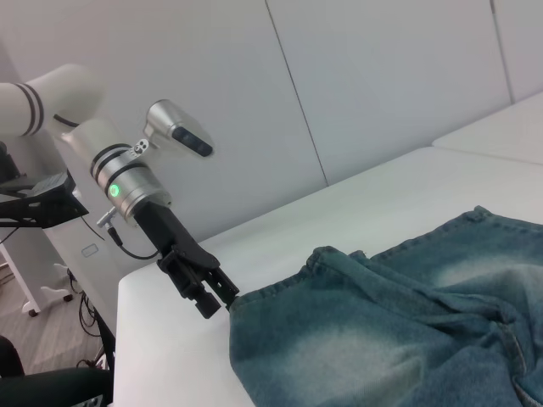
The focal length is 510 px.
By how much does the camera's distance to the surface at (50, 289) exceed its distance to the surface at (402, 315)? Report lengths in m. Digits only.
Answer: 2.68
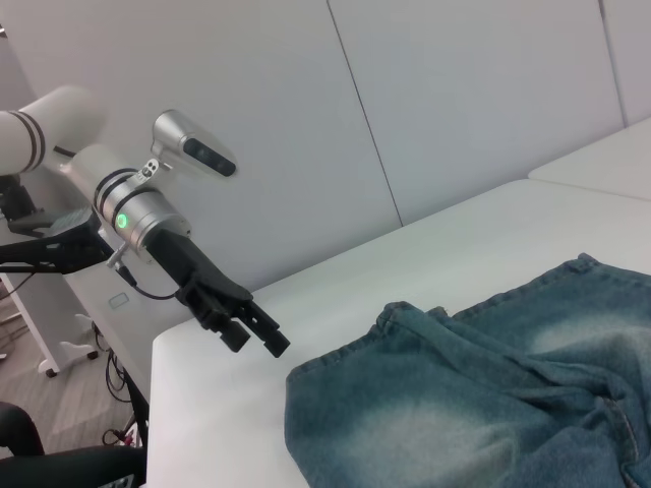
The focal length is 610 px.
By how much does the camera's distance to the surface at (4, 383) exceed its distance to the surface at (535, 352)? Report lengths in m. Digits only.
Answer: 2.77
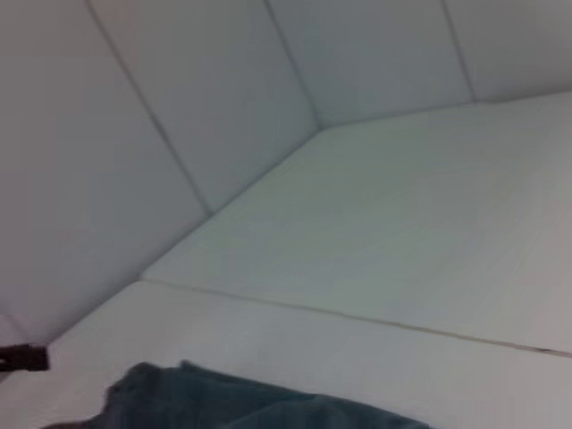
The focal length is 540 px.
By how much does the camera's distance to the surface at (355, 138) exceed its distance to the surface at (155, 374)? Report lengths in m. Digits only.
Answer: 0.48
